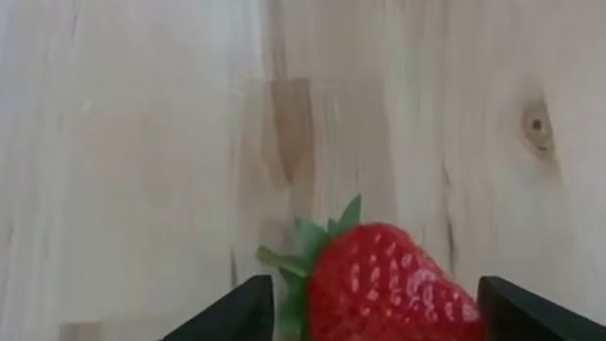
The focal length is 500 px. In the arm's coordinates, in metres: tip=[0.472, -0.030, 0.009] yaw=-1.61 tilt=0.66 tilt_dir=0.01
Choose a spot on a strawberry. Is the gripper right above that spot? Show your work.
Strawberry: at (379, 314)
Going straight down, the gripper lands at: (389, 297)
Offset right in the picture ≈ -0.003 m
Offset up in the picture ≈ -0.003 m
Picture right, in the arm's axes = (cos(yaw), sin(yaw)) = (cos(-1.61), sin(-1.61)) = (-0.039, -0.999)
Picture up, in the arm's axes = (-sin(yaw), cos(yaw)) = (0.999, -0.039)
Move = offset right × picture right + offset up × picture up = -0.003 × (-0.039, -0.999) + (-0.003) × (0.999, -0.039) = (-0.003, 0.003) m
Target = tip + move = (0.472, -0.030) + (-0.003, 0.003) = (0.469, -0.027) m
Distance to move = √((-0.003)² + 0.003²) = 0.004 m
Lined up (within 0.02 m)? 0.004 < 0.02, so yes
